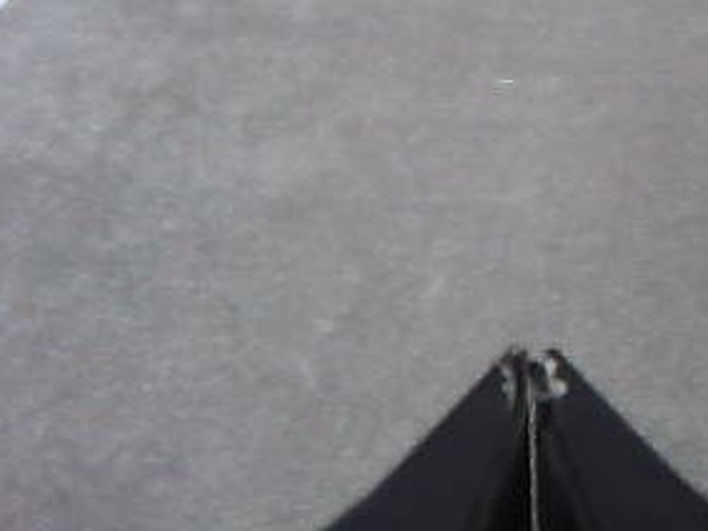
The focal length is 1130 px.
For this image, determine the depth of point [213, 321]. Roughly 32.1 cm.
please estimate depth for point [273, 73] It's roughly 42.5 cm from the lens.
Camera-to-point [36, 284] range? It's about 34.6 cm away.
